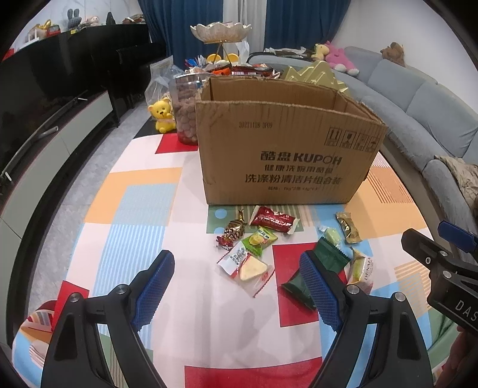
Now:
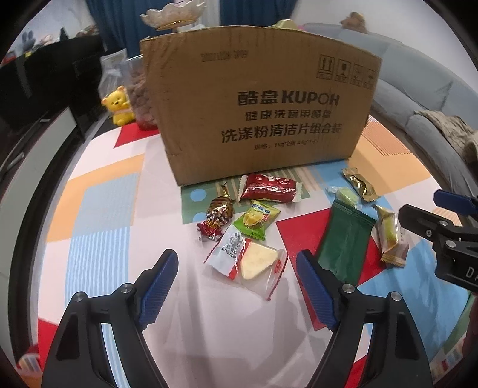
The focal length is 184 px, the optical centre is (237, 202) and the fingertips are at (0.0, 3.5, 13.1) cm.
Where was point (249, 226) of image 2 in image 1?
[252, 244]
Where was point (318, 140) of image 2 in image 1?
[320, 188]
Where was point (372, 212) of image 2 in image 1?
[349, 252]
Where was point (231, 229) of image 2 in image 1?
[239, 244]
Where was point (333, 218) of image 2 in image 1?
[315, 251]
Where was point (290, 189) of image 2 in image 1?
[288, 224]
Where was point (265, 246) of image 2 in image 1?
[260, 261]
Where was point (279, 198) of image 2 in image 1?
[278, 229]
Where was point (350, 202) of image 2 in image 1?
[333, 241]
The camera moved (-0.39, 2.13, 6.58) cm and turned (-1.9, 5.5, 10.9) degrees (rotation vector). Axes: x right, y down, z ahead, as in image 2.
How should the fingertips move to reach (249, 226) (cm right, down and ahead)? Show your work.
Match in image 1: (252, 244)
Lens distortion: too large to triangulate
Depth ≈ 15.4 cm
Right of the camera = (x - centre x) × depth / focal length = (249 - 237) × 15.4 / 184 = 1.0 cm
Down from the camera = (y - centre y) × depth / focal length = (226 - 202) × 15.4 / 184 = 2.0 cm
Offset = (right, down, depth) - fingertips = (1.0, 2.0, 15.4) - (0.0, 3.5, 13.1) = (1.0, -1.5, 2.3) cm
If I closed now, would that point be between the fingertips? no
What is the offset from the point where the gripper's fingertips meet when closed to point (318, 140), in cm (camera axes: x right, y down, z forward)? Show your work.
Match in image 1: (320, 188)
Lens distortion: too large to triangulate
Depth ≈ 17.9 cm
Right of the camera ≈ 9.0 cm
Down from the camera ≈ -6.8 cm
Offset = (right, down, depth) - fingertips = (9.0, -6.8, 17.9) - (0.0, 3.5, 13.1) = (9.0, -10.3, 4.8) cm
If I closed now, would that point be between the fingertips? no
